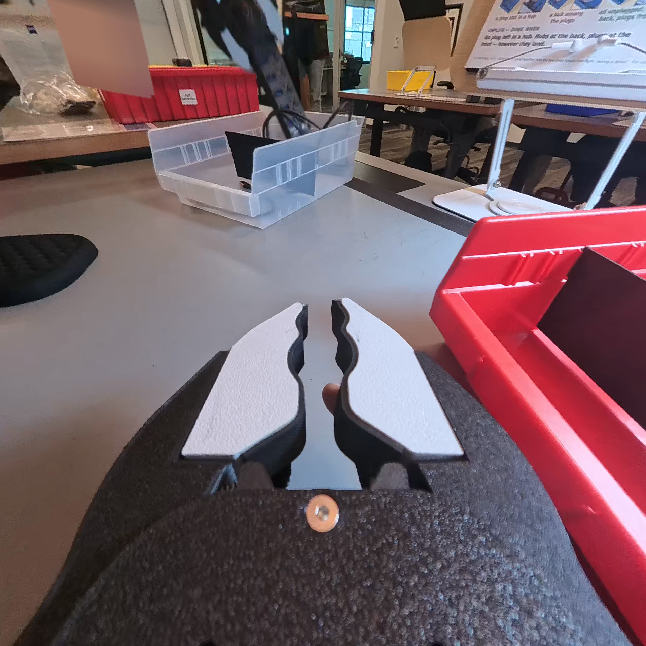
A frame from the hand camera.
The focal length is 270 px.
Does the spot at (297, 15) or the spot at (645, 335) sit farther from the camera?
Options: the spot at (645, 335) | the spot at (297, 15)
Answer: the spot at (297, 15)
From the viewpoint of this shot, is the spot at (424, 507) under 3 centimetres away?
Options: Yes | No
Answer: No
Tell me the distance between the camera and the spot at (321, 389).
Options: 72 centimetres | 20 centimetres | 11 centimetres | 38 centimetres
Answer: 20 centimetres
